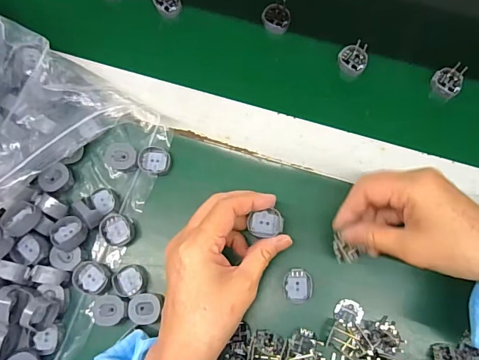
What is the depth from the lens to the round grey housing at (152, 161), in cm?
38.4
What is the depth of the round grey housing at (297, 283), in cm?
35.5
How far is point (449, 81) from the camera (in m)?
0.398
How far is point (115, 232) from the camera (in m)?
0.360
